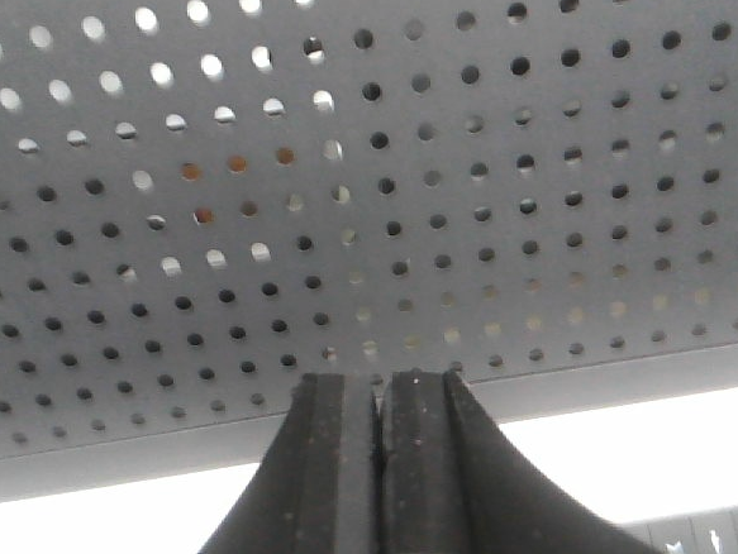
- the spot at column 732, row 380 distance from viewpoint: 10 in
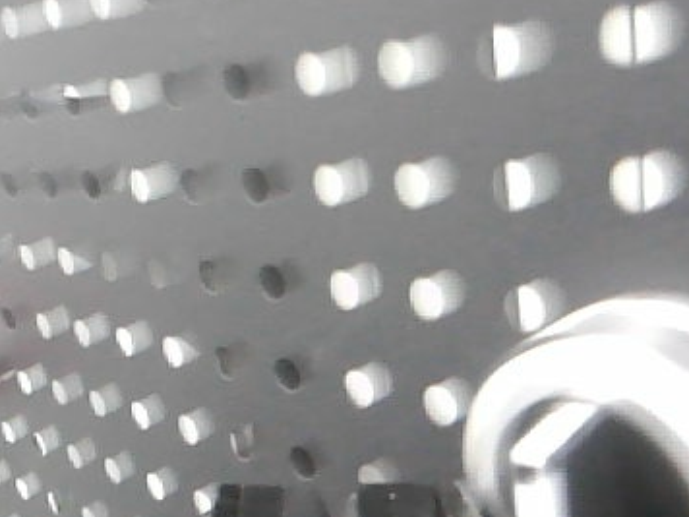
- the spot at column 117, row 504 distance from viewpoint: 8 in
